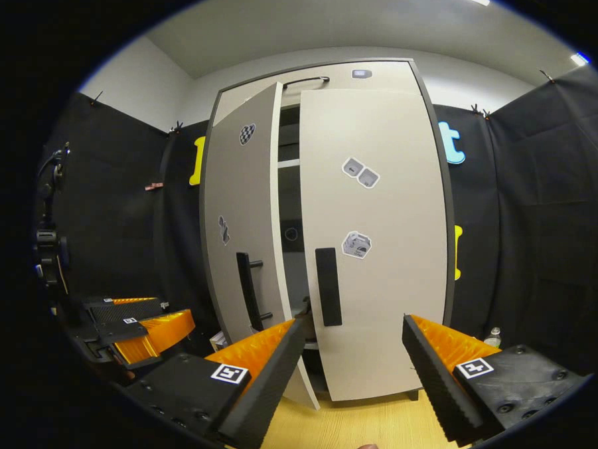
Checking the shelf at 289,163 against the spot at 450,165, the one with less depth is the shelf at 289,163.
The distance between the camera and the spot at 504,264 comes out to 74.1 centimeters.
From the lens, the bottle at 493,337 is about 38.1 centimeters away.
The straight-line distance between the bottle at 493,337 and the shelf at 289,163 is 85.9 centimeters.
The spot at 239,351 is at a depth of 9.5 centimeters.
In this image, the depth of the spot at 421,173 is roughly 32.0 centimeters.
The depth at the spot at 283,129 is 53.6 centimeters.
